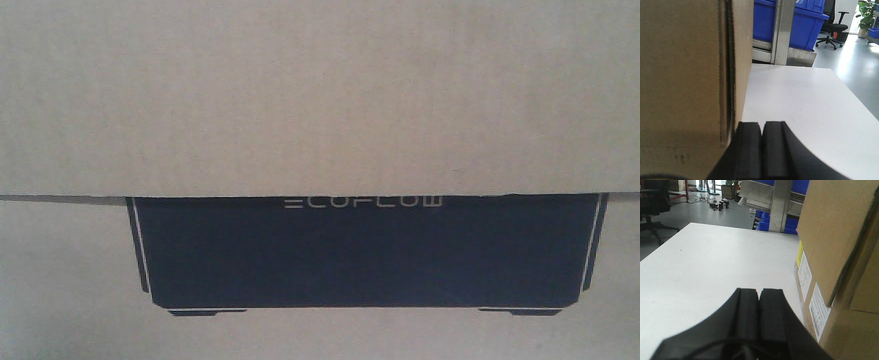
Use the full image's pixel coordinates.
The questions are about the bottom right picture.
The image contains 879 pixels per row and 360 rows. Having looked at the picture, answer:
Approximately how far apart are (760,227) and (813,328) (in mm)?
585

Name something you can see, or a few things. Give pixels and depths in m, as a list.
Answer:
- table [715,266]: 0.463 m
- box [834,236]: 0.199 m

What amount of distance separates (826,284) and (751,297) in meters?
0.131

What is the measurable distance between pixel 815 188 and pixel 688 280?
31.0cm

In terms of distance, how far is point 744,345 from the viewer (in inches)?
2.71

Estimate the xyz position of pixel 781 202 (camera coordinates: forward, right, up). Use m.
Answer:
(0.693, 0.101, 0.221)

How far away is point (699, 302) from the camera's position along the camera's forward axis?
34.1 centimetres

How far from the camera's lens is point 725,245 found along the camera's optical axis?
0.582 m

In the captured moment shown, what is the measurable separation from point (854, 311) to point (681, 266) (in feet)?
1.260

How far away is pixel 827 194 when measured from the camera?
9.87 inches

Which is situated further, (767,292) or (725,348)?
(767,292)

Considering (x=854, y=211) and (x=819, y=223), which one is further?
(x=819, y=223)

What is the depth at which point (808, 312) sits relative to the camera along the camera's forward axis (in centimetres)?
29.7

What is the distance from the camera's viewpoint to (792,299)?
37.8 cm

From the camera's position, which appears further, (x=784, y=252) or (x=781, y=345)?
(x=784, y=252)

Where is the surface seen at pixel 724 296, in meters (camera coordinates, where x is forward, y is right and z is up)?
(0.365, -0.060, -0.069)

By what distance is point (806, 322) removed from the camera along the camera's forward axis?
299 millimetres

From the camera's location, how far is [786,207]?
70.2 centimetres
